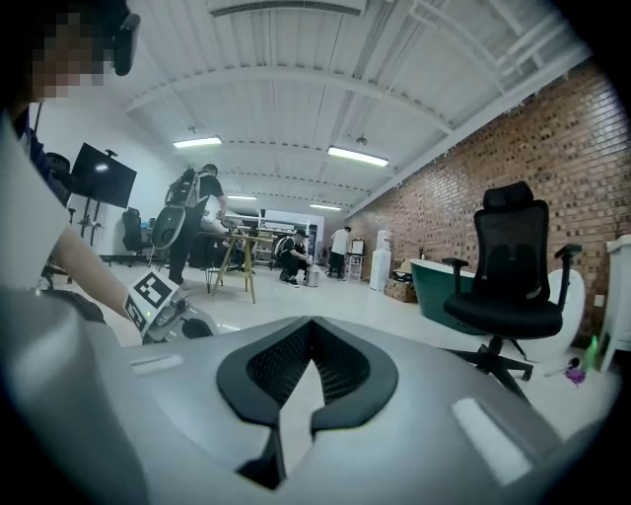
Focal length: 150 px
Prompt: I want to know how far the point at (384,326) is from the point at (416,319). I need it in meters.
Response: approximately 0.53 meters

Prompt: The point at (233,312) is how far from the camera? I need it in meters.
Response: approximately 1.20 meters

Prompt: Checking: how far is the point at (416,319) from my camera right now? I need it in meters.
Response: approximately 1.37 meters

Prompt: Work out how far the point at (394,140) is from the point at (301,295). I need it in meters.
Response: approximately 3.27 meters

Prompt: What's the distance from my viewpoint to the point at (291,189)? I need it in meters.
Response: approximately 5.20 meters

